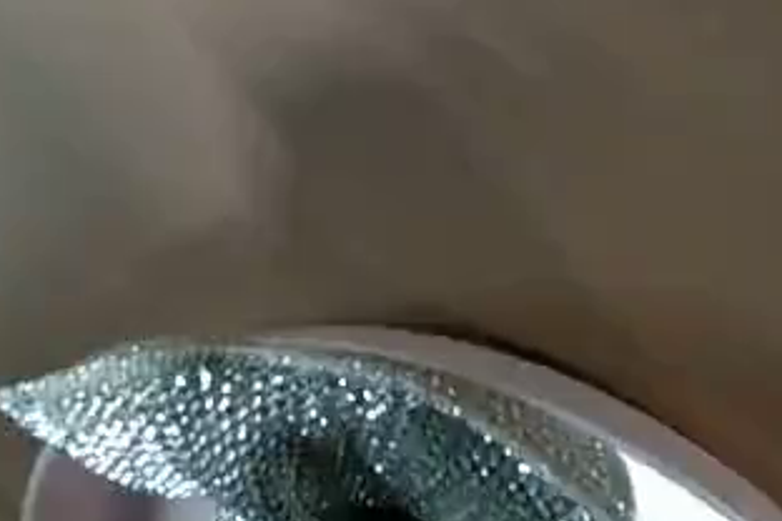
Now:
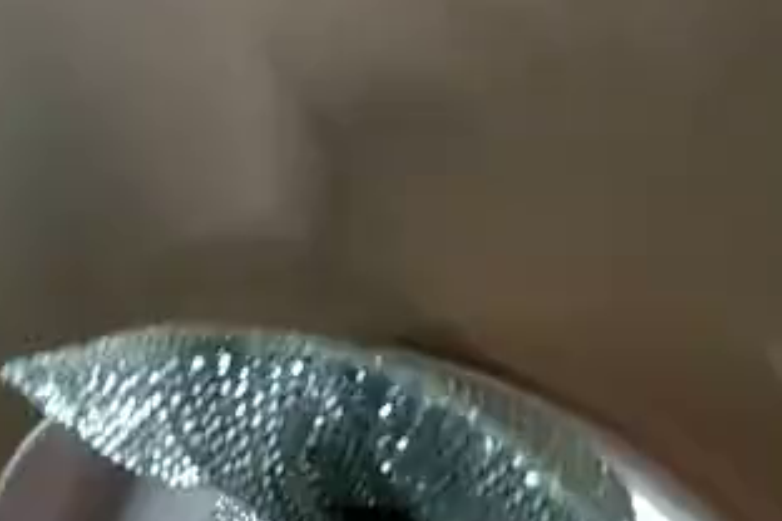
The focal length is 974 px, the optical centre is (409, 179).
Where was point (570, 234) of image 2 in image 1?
[551, 198]
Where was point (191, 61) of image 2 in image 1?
[132, 53]
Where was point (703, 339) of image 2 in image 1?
[710, 299]
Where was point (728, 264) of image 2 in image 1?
[728, 215]
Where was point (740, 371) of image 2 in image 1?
[756, 331]
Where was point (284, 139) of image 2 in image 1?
[239, 125]
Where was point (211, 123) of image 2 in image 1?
[164, 117]
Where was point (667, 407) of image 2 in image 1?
[681, 374]
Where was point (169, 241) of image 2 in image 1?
[145, 243]
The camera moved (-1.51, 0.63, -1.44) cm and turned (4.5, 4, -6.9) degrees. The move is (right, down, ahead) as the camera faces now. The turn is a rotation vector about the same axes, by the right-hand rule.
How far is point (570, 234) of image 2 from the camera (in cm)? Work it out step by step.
Same point in image 1: (551, 198)
Lens distortion: small
With the camera's turn undone = (551, 198) rotated by (-4.5, -4, 6.9) degrees = (475, 287)
Shift in x = 475 - 570 = -95 px
Pixels from centre = 475 - 409 = 66 px
Depth = (focal length * move right - pixels from centre * move ahead) / shift = (974 * (-1.51) - 66 * (-1.44)) / (-95) = (-1470.74 - (-95.04)) / (-95) = -1375.7 / (-95) = 14.5 cm
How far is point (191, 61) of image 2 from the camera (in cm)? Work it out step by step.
Same point in image 1: (132, 53)
Lens distortion: small
With the camera's turn undone = (132, 53) rotated by (-4.5, -4, 6.9) degrees = (73, 91)
Shift in x = 73 - 191 = -118 px
Pixels from centre = 73 - 409 = -336 px
Depth = (focal length * move right - pixels from centre * move ahead) / shift = (974 * (-1.51) - (-336) * (-1.44)) / (-118) = (-1470.74 - 483.84) / (-118) = -1954.58 / (-118) = 16.6 cm
